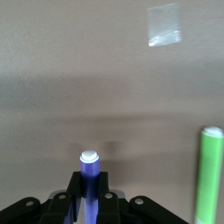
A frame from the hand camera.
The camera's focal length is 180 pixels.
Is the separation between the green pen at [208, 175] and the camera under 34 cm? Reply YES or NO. YES
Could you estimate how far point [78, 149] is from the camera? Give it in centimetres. About 17 cm.
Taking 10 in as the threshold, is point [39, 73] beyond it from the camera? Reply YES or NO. NO
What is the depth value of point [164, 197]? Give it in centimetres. That's 18 cm.
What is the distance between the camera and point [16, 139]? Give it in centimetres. Around 17 cm.
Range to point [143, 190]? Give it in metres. The camera is 0.18 m from point [143, 190].
